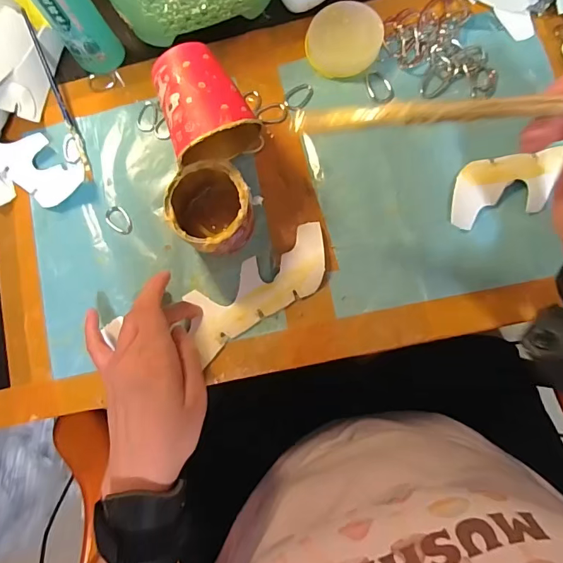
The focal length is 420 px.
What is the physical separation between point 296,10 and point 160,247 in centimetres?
26.1

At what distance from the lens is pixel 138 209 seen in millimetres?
387

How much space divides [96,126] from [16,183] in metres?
0.096

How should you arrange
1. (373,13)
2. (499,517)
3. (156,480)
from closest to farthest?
1. (499,517)
2. (156,480)
3. (373,13)

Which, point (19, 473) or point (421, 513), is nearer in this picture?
point (421, 513)

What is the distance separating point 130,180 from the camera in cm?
38.9

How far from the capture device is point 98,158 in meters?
0.394

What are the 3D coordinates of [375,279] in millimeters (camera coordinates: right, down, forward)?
(81, -4, 380)

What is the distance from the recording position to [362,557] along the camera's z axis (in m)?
0.251

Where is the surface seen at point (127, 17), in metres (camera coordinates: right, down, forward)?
(-0.140, -0.242, 0.357)

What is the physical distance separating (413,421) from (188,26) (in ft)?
1.498

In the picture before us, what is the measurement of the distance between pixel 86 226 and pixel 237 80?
0.205 m

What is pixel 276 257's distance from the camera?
0.379m

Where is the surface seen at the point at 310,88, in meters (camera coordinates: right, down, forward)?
(0.028, -0.184, 0.391)

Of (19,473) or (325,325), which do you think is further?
(19,473)

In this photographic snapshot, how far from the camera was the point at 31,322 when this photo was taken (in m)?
0.381

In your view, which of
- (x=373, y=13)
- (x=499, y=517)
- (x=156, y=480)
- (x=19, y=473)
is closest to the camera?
(x=499, y=517)

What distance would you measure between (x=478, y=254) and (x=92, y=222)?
0.349 metres

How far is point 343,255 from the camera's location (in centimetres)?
38.2

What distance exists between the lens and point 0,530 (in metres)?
0.961

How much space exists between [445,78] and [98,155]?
33.6cm

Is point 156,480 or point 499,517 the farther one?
point 156,480

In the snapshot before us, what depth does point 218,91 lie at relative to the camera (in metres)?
0.290
